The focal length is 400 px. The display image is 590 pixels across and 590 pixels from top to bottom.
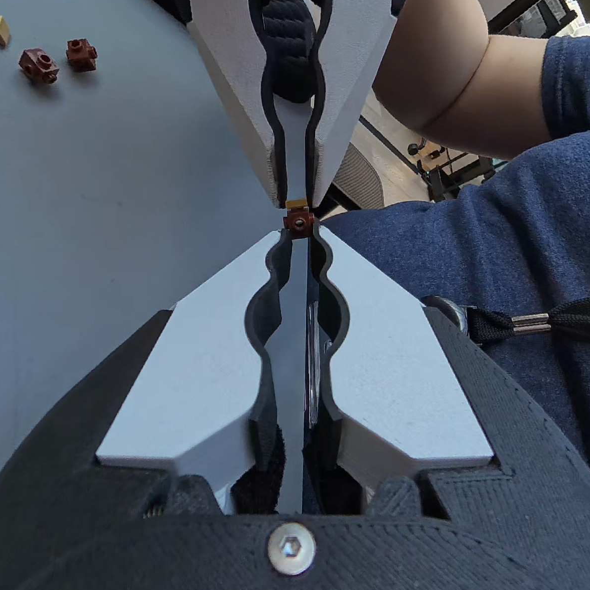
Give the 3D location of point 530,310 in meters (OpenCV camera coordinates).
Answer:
(0.116, 0.006, 0.197)

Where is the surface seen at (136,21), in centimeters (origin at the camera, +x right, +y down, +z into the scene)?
(-8.5, -14.8, 20.8)

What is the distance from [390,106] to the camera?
35.8 centimetres

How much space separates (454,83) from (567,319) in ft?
0.785

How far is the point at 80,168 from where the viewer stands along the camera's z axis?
0.531 ft

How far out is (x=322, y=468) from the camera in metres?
0.192

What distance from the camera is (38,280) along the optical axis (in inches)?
5.51

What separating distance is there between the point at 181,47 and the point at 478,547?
0.264 metres

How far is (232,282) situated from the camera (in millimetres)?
105

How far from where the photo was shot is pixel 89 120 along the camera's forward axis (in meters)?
0.171

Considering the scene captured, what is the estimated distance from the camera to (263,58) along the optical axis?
0.119 metres

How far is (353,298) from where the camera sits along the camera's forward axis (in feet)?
0.323

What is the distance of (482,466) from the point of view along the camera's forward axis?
65 mm

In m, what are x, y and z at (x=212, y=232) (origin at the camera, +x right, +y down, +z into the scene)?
(-0.041, -0.033, 0.202)
